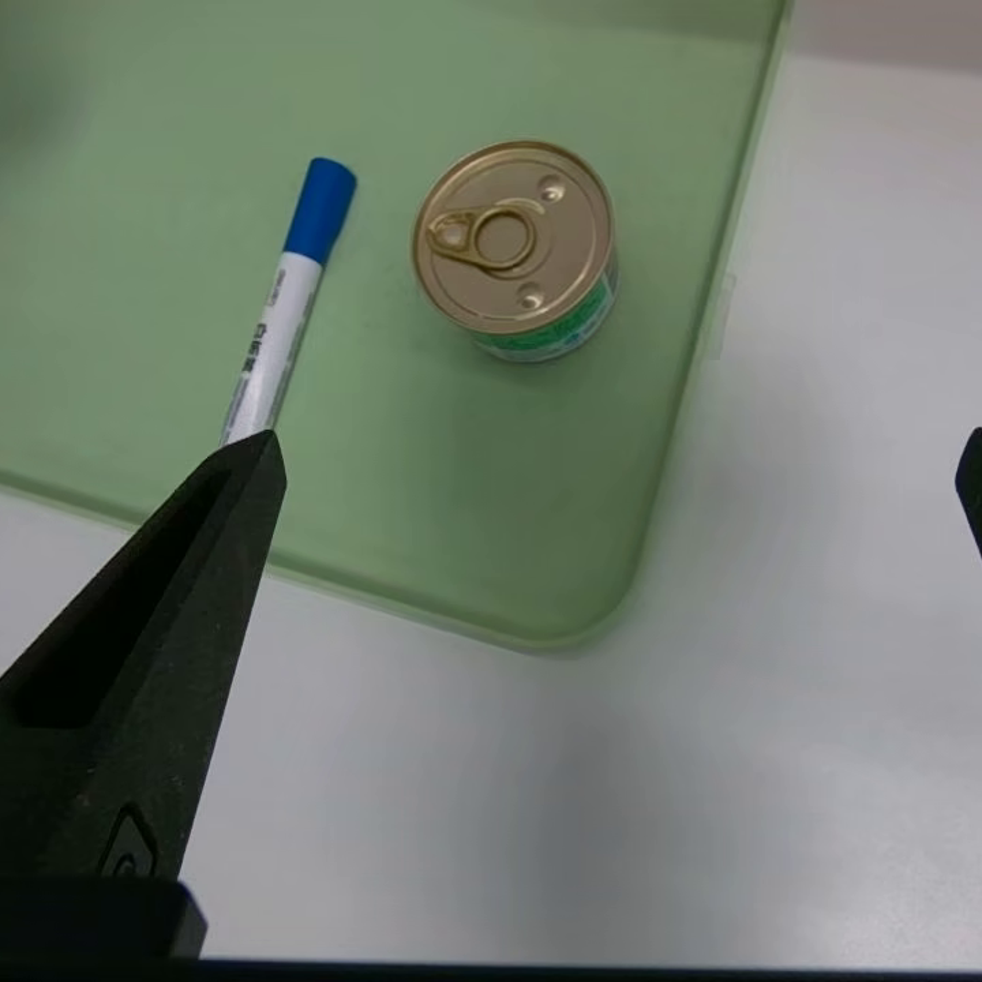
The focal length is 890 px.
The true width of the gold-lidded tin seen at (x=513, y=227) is 7.0 centimeters.
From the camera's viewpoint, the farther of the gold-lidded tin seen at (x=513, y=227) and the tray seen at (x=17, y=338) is the tray.
